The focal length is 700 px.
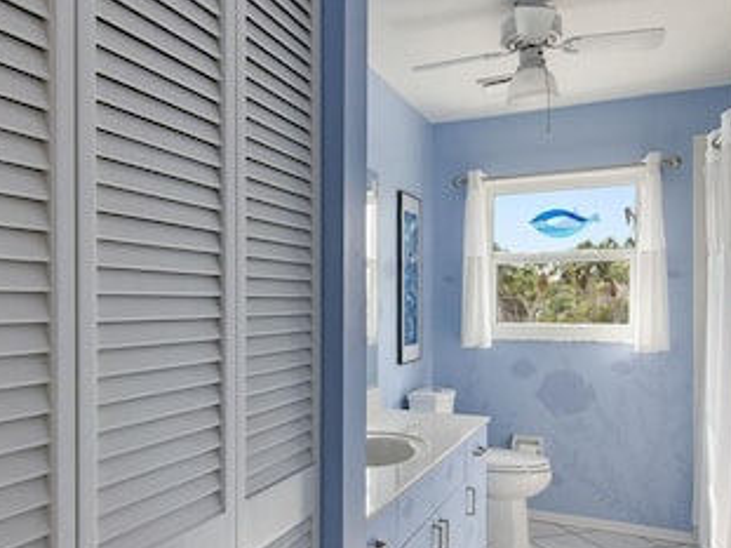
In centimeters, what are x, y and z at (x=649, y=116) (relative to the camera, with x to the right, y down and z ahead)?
(154, -85, 399)

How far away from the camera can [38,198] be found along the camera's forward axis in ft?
2.28

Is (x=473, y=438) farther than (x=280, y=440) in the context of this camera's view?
Yes

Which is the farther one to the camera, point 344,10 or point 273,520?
point 344,10

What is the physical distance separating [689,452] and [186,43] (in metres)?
3.76

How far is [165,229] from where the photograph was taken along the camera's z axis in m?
0.91

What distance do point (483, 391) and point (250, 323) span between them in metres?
3.33

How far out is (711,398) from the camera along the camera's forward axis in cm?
282

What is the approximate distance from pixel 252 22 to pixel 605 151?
3.30 m

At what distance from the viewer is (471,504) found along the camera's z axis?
289 centimetres

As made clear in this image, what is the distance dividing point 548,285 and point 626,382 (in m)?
0.69

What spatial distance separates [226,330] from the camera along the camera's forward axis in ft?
3.42

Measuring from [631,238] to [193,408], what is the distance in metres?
3.58

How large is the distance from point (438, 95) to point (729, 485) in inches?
91.1

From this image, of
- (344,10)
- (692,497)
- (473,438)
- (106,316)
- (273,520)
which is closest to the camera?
(106,316)

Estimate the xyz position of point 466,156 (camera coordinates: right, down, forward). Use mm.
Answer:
(602, -711, 4358)

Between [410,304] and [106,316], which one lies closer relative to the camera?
[106,316]

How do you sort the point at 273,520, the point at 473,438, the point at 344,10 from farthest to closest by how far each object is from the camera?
the point at 473,438, the point at 344,10, the point at 273,520

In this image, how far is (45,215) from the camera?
705 mm

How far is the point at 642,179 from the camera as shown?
13.1 ft

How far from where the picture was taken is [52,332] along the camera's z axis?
27.8 inches

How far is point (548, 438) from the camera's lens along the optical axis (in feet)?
13.6

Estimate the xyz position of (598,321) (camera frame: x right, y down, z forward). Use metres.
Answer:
(1.33, 0.28, 4.13)
